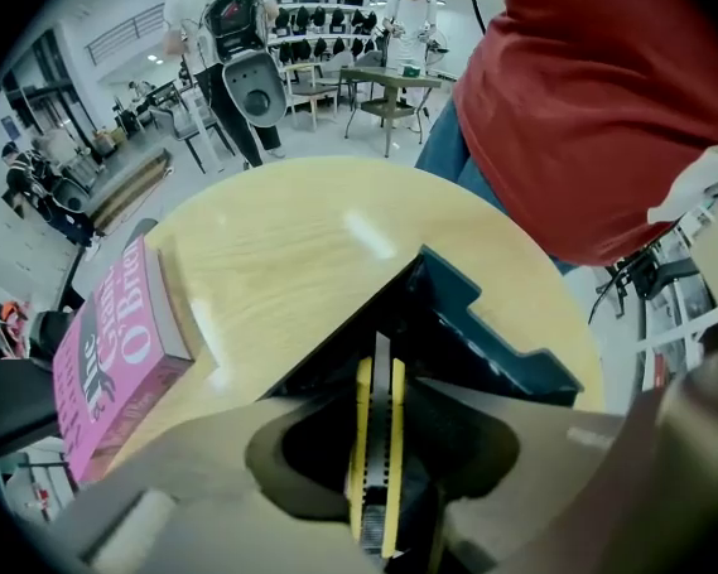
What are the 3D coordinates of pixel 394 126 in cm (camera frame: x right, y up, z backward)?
(37.1, 181.5, -174.0)

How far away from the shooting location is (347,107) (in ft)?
7.042

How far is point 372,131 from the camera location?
172.5cm

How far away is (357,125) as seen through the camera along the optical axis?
1.819 metres

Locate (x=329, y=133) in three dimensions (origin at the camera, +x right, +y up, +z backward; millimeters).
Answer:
(-347, 1705, -1763)

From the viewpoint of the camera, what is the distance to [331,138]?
1699mm

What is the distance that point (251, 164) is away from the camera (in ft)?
4.774

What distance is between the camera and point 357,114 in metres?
2.004

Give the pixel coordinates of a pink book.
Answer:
[115,348]

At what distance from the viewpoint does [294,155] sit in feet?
5.208

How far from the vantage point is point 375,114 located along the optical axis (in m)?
1.254

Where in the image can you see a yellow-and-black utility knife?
(377, 461)
